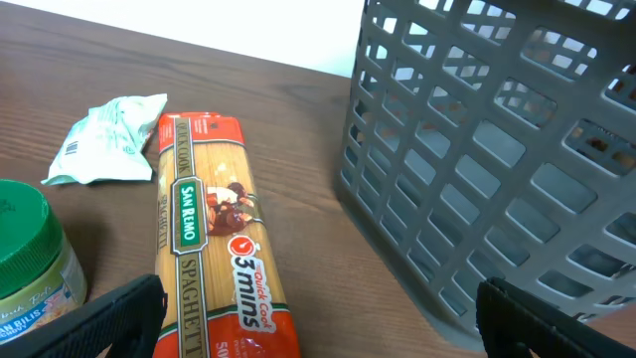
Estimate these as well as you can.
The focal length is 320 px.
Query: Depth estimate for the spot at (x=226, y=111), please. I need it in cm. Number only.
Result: 42
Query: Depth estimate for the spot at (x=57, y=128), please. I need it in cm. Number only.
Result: 33
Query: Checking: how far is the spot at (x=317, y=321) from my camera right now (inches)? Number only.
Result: 10
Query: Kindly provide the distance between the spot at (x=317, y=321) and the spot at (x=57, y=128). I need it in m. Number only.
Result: 0.33
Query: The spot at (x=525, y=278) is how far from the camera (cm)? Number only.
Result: 18
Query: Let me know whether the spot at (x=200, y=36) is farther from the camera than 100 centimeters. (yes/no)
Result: no
